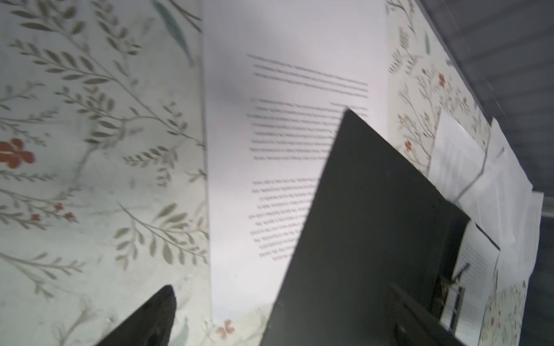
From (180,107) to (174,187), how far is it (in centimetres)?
5.2

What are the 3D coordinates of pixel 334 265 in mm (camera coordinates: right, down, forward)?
(60, 90, 215)

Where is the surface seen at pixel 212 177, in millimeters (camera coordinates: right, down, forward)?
(-48, 3, 157)

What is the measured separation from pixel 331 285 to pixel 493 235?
1.441 feet

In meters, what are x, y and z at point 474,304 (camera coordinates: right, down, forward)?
(0.367, 0.228, 0.380)

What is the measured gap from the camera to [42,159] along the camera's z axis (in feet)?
0.376

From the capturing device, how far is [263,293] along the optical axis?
17.8 centimetres

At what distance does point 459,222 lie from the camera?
33.5 cm

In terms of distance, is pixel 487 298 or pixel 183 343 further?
pixel 487 298

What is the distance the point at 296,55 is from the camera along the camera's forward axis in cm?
19.2

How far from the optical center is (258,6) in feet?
0.571

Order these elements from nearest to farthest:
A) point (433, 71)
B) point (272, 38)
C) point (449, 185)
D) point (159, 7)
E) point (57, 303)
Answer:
point (57, 303) < point (159, 7) < point (272, 38) < point (433, 71) < point (449, 185)

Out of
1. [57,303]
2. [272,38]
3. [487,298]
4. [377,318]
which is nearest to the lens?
[57,303]

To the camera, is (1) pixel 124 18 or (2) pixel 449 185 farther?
(2) pixel 449 185

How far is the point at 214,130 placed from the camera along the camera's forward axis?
15.8cm

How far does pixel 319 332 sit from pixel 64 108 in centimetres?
26.0

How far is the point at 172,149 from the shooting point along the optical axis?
0.145 meters

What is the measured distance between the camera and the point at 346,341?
8.83 inches

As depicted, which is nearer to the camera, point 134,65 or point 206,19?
point 134,65

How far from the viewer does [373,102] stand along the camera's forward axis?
24.2cm

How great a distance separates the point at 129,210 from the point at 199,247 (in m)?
0.051

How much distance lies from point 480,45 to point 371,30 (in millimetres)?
245

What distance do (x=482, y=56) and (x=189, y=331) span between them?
0.539 meters
